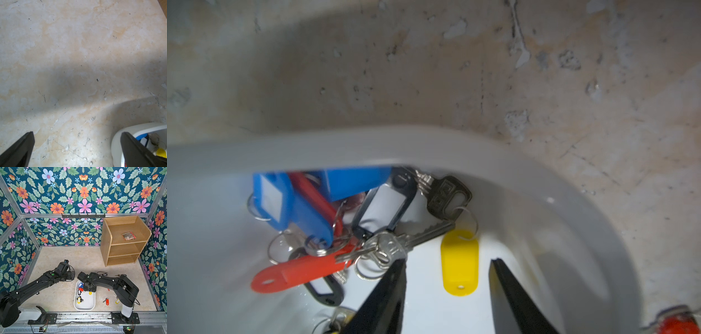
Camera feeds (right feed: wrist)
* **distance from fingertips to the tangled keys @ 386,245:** 0.04 m
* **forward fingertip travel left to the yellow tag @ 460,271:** 0.01 m
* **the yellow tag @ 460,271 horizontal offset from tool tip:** 0.01 m right
